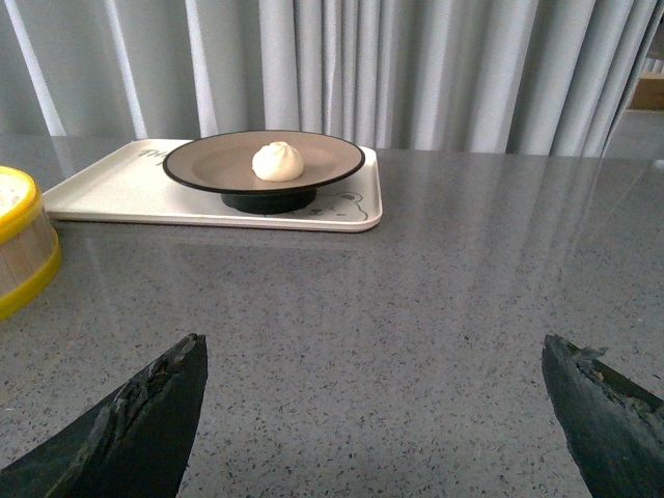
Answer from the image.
**Is the plate at (208, 163) positioned to the left or right of the gripper in this frame?**
Left

**How far forward of the tool tip is the plate at (208, 163), along the tool axis, in m?**
0.403 m

